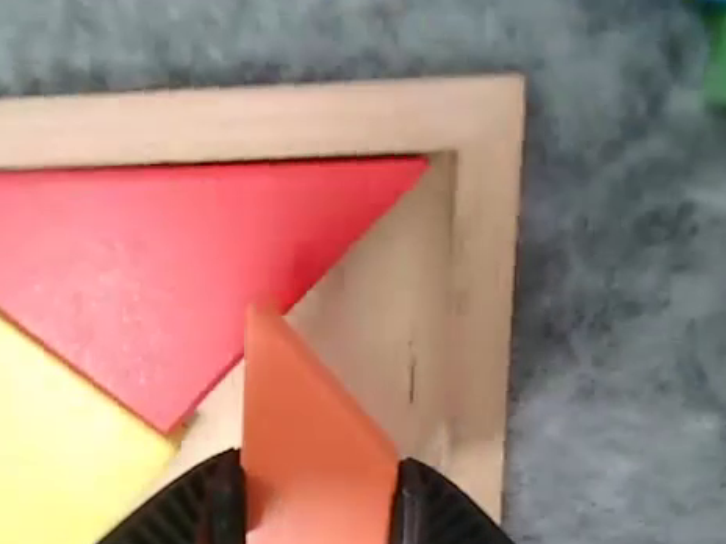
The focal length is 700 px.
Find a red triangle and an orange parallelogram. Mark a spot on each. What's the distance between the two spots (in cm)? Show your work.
Red triangle: pixel (116, 257), depth ≈ 12.2 cm
Orange parallelogram: pixel (294, 400), depth ≈ 11.0 cm
Gap in the image plane ≈ 4.0 cm
Depth gap = 12.2 - 11.0 = 1.2 cm
Distance = √(gap in the image plane² + depth gap²) = √(4.0² + 1.2²) = 4.2 cm
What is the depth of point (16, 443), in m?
0.14
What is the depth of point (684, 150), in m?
0.12
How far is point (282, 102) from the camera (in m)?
0.11
